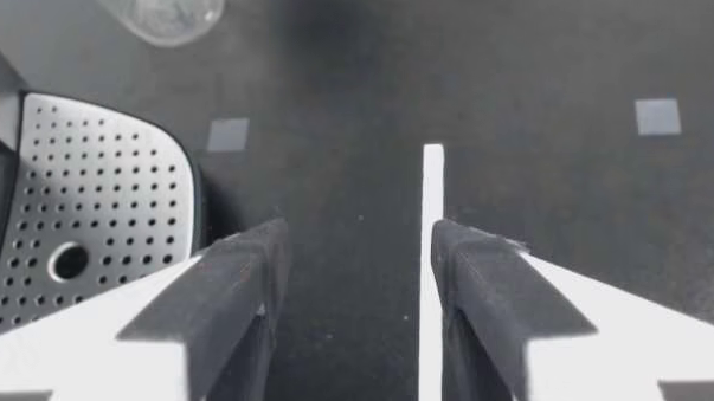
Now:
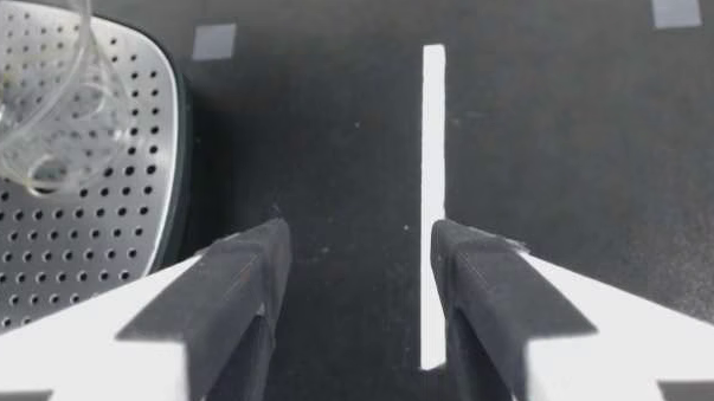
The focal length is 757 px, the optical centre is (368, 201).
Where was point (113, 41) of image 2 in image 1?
[134, 136]
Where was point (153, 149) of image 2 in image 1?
[169, 240]
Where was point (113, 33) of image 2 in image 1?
[134, 129]
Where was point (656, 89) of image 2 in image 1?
[640, 191]
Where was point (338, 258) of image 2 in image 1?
[340, 345]
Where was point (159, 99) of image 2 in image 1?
[176, 192]
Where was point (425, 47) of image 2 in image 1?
[425, 146]
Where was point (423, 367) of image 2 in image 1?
out of view
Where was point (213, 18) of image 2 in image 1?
[227, 113]
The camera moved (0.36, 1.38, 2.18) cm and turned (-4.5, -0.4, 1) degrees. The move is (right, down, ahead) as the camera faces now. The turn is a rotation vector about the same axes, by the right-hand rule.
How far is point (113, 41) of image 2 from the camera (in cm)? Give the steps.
Same point in image 1: (134, 136)
Lens distortion: small
Without the rotation = (134, 136) rotated by (4.5, 0.4, -1) degrees = (136, 80)
Parallax in y = 80 - 41 = 39 px
Pixels from centre = 80 - 201 = -121 px
Depth = (focal length * move down - pixels from centre * move ahead) / parallax = (757 * 1.38 - (-121) * 2.18) / 39 = (1044.66 - (-263.78)) / 39 = 1308.44 / 39 = 33.5 cm
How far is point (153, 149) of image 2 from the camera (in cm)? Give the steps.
Same point in image 1: (169, 240)
Lens distortion: small
Without the rotation = (169, 240) rotated by (4.5, 0.4, -1) degrees = (175, 184)
Parallax in y = 184 - 149 = 35 px
Pixels from centre = 184 - 201 = -17 px
Depth = (focal length * move down - pixels from centre * move ahead) / parallax = (757 * 1.38 - (-17) * 2.18) / 35 = (1044.66 - (-37.06)) / 35 = 1081.72 / 35 = 30.9 cm
